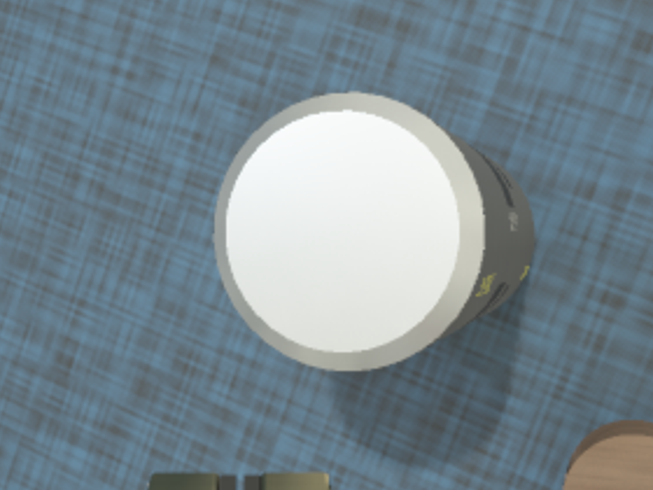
the can at x=367, y=232 depth (from camera): 0.195 meters
range to the point at x=509, y=1: 0.321 meters
range to the point at x=122, y=75: 0.355 meters
estimated depth of the point at x=215, y=421: 0.346 meters
the point at x=276, y=325 depth: 0.200 meters
the point at x=269, y=129 vs the point at x=558, y=372 nearer camera: the point at x=269, y=129
viewer distance to the point at x=120, y=290: 0.355 meters
